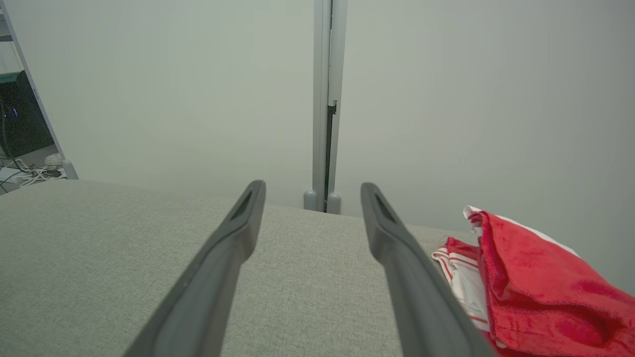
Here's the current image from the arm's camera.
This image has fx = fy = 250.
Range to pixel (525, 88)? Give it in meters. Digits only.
0.491

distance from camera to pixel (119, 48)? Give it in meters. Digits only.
0.660

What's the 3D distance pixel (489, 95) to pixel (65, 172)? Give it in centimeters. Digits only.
146.5

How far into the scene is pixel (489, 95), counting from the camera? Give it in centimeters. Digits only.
51.2

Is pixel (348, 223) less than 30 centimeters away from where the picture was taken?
No

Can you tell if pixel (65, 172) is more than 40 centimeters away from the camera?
Yes

